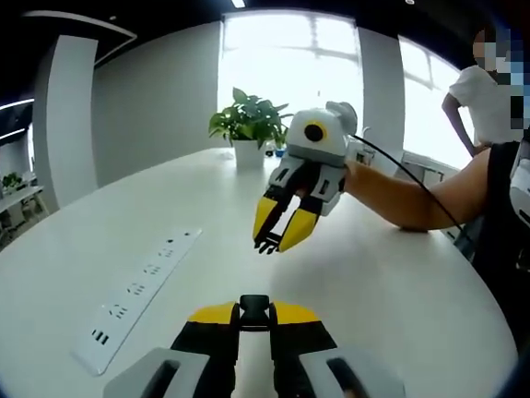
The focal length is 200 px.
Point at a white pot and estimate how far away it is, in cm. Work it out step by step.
Location: (250, 157)
Opposite edges: (235, 154), (264, 154)
Size in the image = 264 - 235 = 29 px
Physical size: about 12.8 cm
Depth = focal length * physical size / size in the image = 200 * 12.8 / 29 = 88.3 cm
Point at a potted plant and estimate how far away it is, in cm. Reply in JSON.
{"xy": [250, 123], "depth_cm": 71.2}
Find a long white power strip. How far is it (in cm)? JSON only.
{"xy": [110, 316], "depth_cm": 16.3}
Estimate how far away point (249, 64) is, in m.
1.856
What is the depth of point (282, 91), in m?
1.942
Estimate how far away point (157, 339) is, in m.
0.151
